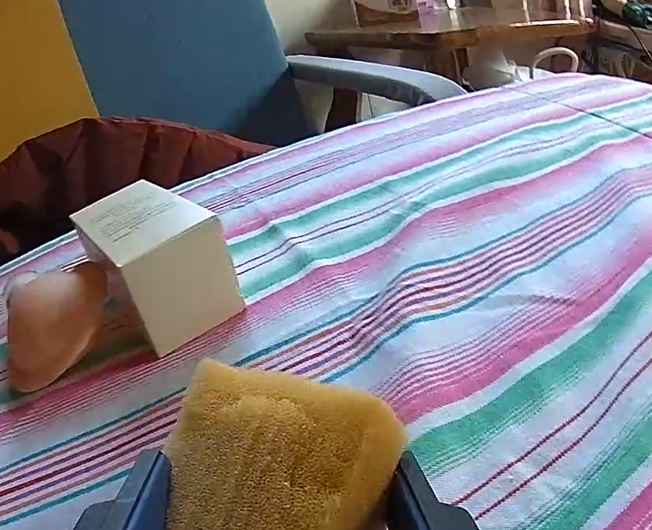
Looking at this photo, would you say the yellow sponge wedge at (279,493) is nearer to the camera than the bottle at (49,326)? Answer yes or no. yes
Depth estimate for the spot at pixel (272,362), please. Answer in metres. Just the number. 0.194
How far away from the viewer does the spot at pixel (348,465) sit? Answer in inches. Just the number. 3.8
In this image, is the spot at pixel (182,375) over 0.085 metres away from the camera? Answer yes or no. yes
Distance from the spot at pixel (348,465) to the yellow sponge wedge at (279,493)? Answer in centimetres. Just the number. 1.6
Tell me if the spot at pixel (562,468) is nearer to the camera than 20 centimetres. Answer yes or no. yes
